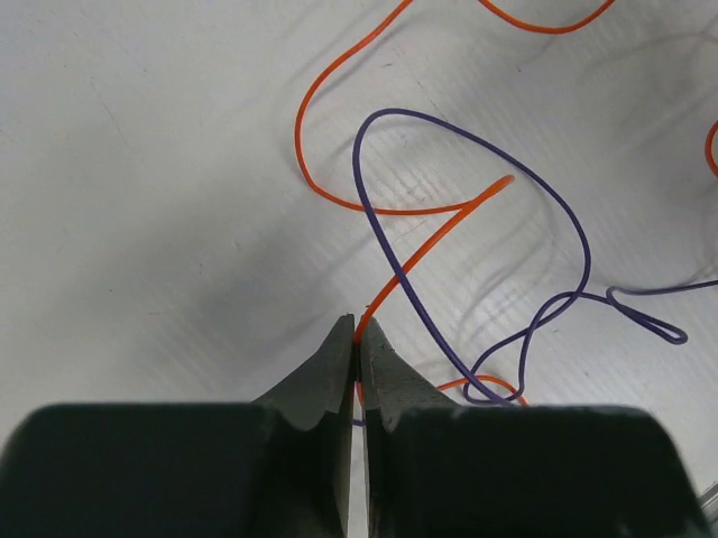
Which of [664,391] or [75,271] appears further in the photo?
[664,391]

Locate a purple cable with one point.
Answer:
(568, 219)

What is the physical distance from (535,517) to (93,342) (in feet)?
0.559

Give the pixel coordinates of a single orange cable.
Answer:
(388,286)

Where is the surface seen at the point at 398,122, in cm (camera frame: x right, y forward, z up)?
(1.4, 16.0, 5.6)

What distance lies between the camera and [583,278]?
172mm

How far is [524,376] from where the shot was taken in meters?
0.175

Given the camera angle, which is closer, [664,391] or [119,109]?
[119,109]

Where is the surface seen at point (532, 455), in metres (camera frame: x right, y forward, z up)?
(0.012, 0.032, -0.013)

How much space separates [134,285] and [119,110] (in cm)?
6.1

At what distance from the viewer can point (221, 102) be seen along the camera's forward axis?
0.506 ft

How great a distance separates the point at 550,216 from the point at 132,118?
0.157 metres

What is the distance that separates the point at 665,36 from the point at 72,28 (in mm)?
214

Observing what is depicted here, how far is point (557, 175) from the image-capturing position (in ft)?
0.547

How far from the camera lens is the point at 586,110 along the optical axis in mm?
165

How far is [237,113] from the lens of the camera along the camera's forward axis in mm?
155

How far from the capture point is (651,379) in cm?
18.0

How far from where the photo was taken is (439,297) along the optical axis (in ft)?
0.552
